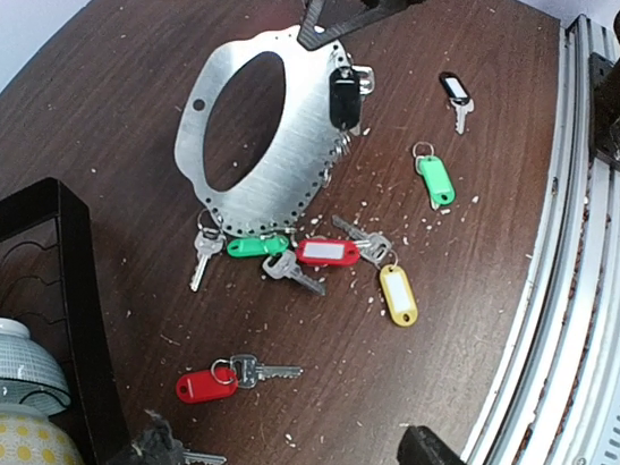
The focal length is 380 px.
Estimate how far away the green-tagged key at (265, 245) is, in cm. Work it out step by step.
Real span ≈ 4.9 cm
Edges: (227, 249), (288, 243)
Apparent span = √((288 - 227)² + (249 - 243)²) = 61 px
Depth = focal length · real span / apparent span = 380 · 4.9 / 61 = 30.5 cm
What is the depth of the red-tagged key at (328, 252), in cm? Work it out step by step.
Real span ≈ 4.9 cm
Edges: (296, 252), (359, 252)
Apparent span = 359 - 296 = 63 px
Depth = focal length · real span / apparent span = 380 · 4.9 / 63 = 29.6 cm
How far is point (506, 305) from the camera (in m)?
0.269
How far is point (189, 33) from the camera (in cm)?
41.4
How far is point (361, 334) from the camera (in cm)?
27.4
